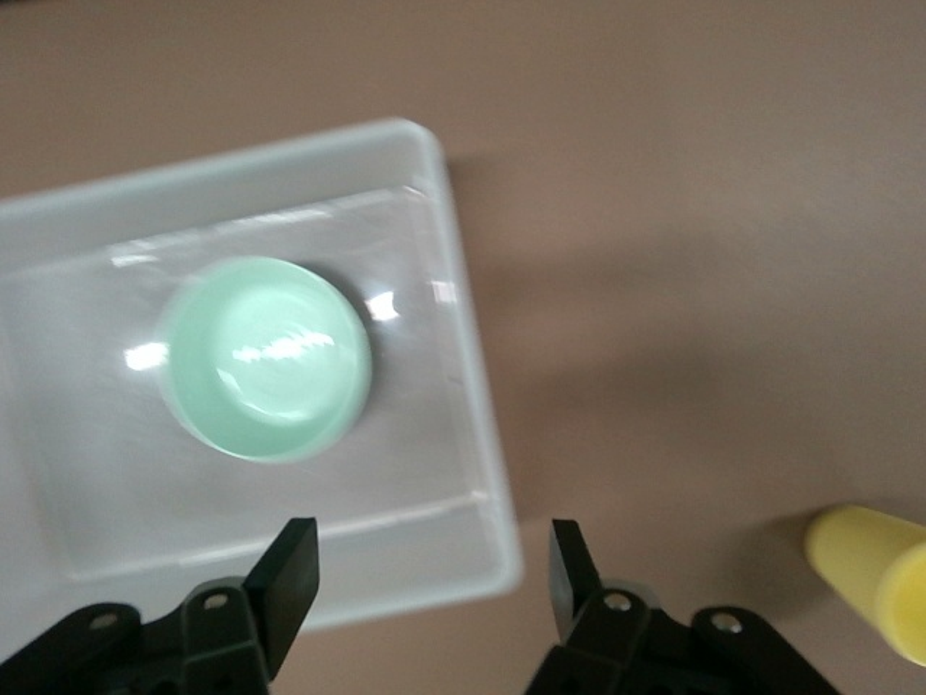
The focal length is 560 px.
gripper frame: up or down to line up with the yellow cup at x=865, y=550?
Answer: down
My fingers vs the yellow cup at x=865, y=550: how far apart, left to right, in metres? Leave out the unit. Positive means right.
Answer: +0.251
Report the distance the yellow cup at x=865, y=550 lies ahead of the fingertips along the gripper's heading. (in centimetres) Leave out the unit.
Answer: 16.6
